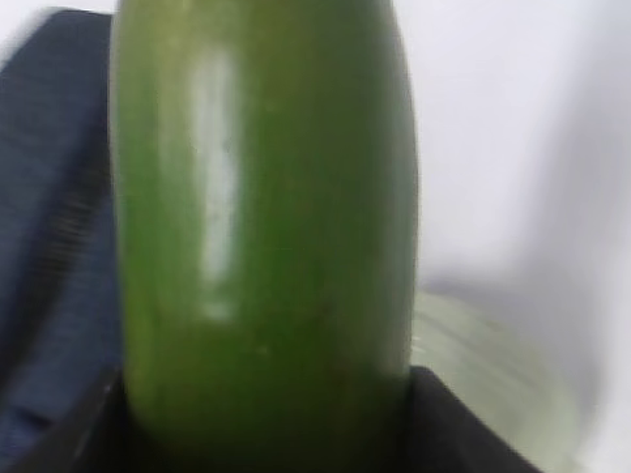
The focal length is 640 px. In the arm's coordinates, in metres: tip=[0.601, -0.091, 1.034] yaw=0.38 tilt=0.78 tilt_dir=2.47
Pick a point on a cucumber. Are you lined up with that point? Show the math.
Cucumber: at (260, 208)
Going straight down, the gripper lands at: (263, 410)
Gap right in the picture ≈ 0.020 m
Gap up in the picture ≈ 0.023 m
Picture right, in the arm's axes = (cos(yaw), sin(yaw)) = (cos(0.38), sin(0.38)) = (0.929, 0.371)
Picture up, in the arm's axes = (-sin(yaw), cos(yaw)) = (-0.371, 0.929)
Move = gap right · picture right + gap up · picture up = 0.020 · (0.929, 0.371) + 0.023 · (-0.371, 0.929) = (0.010, 0.029) m
Goal = tip + move = (0.601, -0.091) + (0.010, 0.029) = (0.611, -0.062) m
Length of the move = √(0.010² + 0.029²) = 0.031 m
Lined up (within 0.02 m)? 0.031 ≥ 0.02, so no
